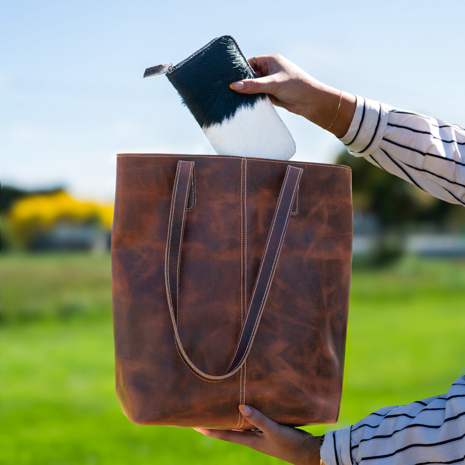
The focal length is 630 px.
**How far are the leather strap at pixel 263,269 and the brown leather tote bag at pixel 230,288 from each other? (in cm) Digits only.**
5.2

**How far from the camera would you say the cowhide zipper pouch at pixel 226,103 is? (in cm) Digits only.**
88.1

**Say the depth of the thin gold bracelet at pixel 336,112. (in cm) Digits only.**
93.1

